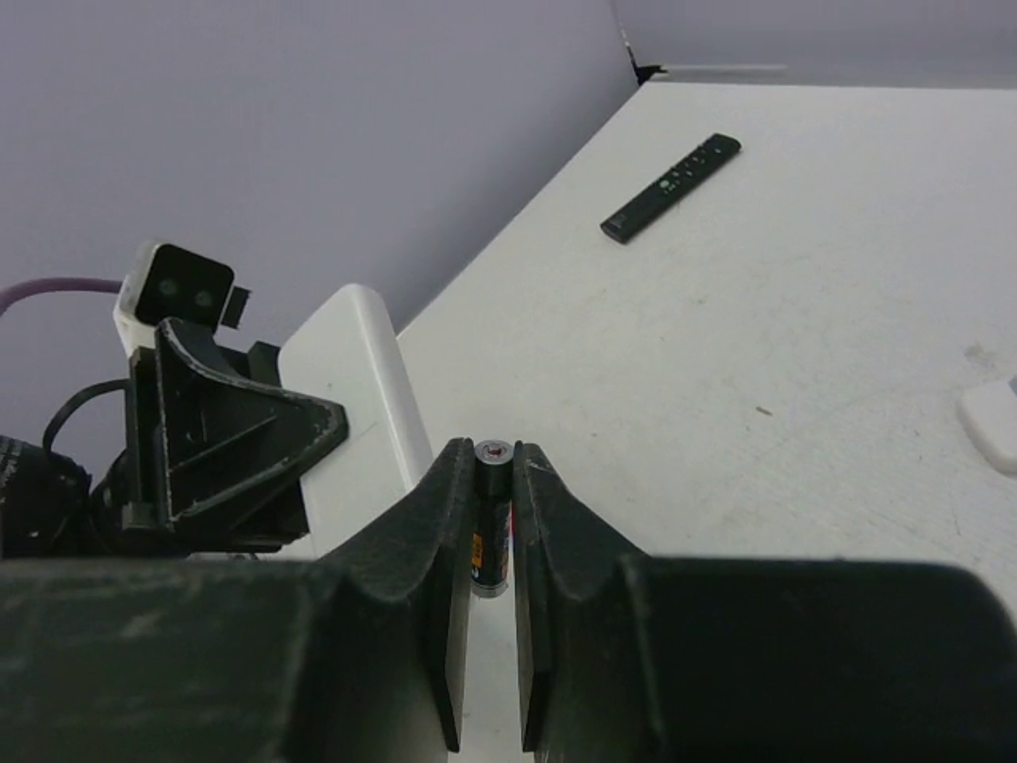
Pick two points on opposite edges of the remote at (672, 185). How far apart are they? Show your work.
True size ≈ 15.4 cm
Edges: (611, 235), (732, 138)
Apparent size = sqrt((732 - 611)^2 + (235 - 138)^2) = 155 px
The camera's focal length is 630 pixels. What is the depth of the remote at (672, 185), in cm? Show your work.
Depth = focal length * true size / apparent size = 630 * 15.4 / 155 = 62.6 cm
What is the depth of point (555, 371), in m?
0.55
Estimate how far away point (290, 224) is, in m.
0.64
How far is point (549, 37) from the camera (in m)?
0.74
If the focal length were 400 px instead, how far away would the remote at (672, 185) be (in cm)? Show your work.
Depth = focal length * true size / apparent size = 400 * 15.4 / 155 = 39.7 cm
